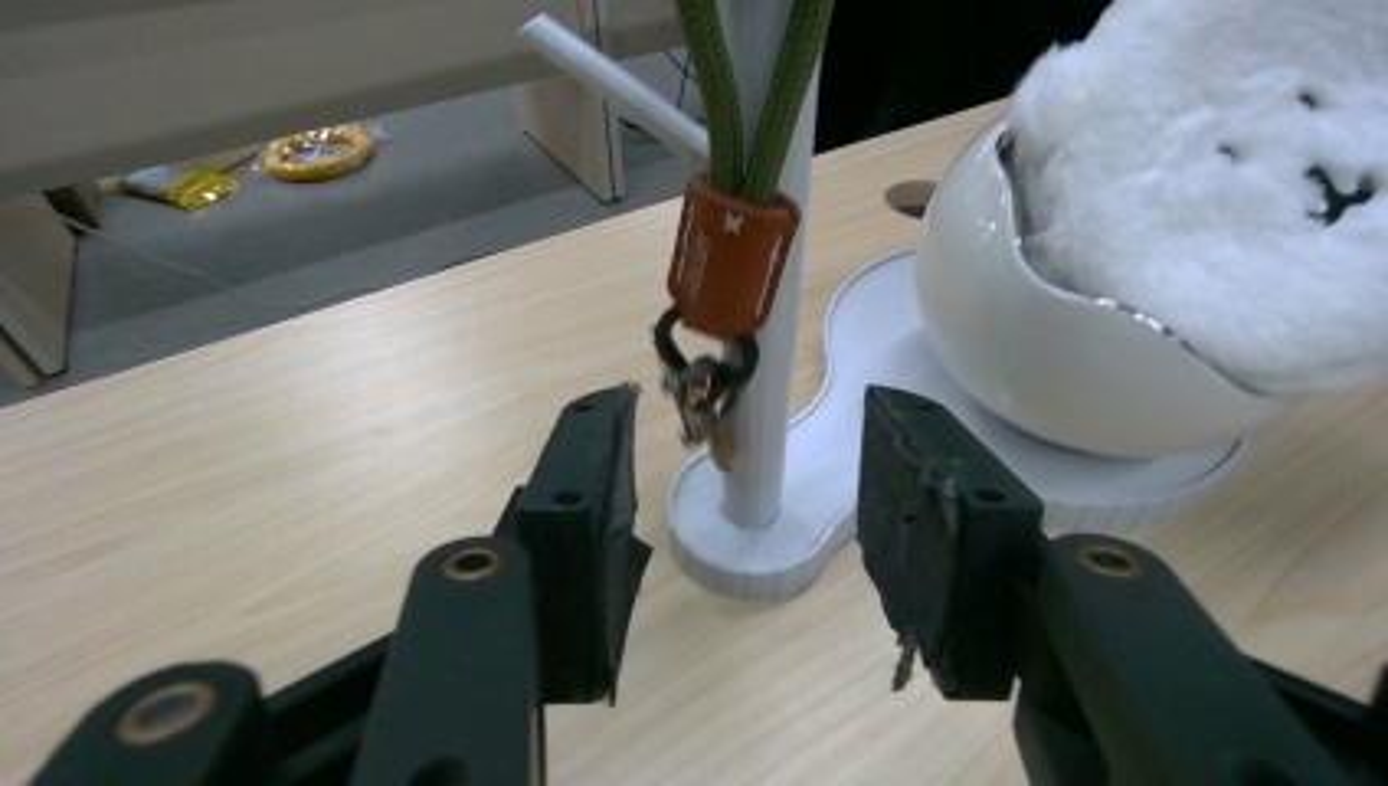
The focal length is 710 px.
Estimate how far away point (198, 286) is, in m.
1.527
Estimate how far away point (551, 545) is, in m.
0.074
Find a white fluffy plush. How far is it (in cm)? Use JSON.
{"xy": [1176, 116], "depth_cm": 20.1}
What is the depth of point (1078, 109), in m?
0.197
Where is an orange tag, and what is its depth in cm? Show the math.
Pixel: (734, 237)
Edges: (706, 331), (743, 205)
Apparent size = sqrt((743 - 706)**2 + (331 - 205)**2) = 131 px
Actual size ~ 2.8 cm
Distance from the camera = focal length * actual size / apparent size = 710 * 2.8 / 131 = 15.2 cm
